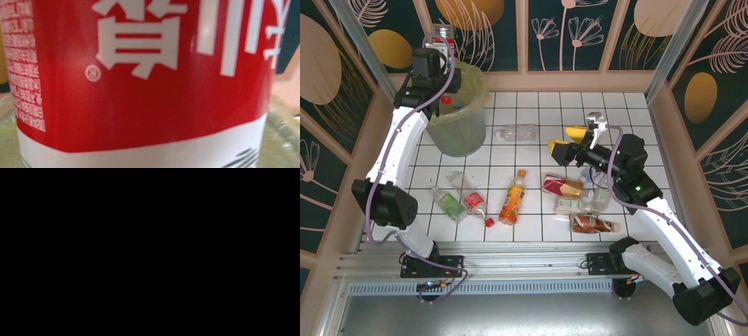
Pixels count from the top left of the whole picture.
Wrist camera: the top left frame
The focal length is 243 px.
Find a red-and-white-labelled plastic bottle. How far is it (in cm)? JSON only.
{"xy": [141, 88], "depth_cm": 4.7}
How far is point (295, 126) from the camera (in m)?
0.164
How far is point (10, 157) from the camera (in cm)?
20.8
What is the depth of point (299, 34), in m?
0.341
